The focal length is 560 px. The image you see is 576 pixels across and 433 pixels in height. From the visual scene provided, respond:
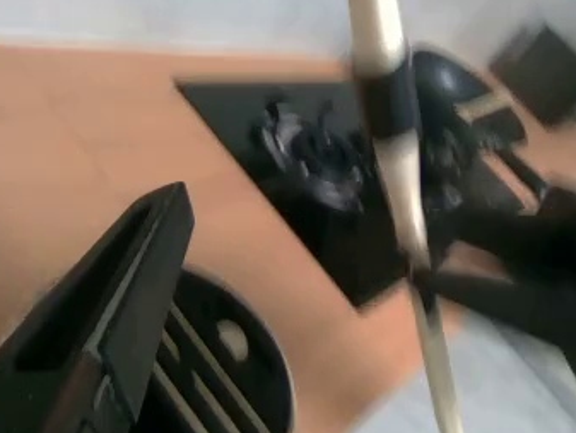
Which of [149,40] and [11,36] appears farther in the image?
[149,40]

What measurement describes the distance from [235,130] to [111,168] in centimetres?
21.7

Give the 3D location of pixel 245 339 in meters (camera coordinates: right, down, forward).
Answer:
(-0.022, 0.068, 0.308)

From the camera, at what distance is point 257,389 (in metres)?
0.291

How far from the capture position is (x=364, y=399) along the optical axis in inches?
23.72

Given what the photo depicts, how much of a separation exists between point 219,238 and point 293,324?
130 mm

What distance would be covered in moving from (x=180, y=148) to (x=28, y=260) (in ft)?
0.902

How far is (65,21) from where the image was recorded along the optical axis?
744mm

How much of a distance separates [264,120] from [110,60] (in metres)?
0.226

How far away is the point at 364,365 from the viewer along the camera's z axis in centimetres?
63.8

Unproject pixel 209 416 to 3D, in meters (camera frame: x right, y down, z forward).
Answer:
(-0.037, 0.095, 0.267)

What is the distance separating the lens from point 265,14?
0.859 m

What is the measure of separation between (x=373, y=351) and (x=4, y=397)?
24.30 inches

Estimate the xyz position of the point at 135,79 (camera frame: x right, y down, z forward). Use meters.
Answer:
(-0.200, -0.183, 0.770)

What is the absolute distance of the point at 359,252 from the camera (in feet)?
2.598

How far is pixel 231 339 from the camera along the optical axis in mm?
303

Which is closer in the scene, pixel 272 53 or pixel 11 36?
pixel 11 36

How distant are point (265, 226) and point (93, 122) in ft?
0.770

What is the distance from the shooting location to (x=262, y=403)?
11.26 inches

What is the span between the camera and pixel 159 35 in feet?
2.763
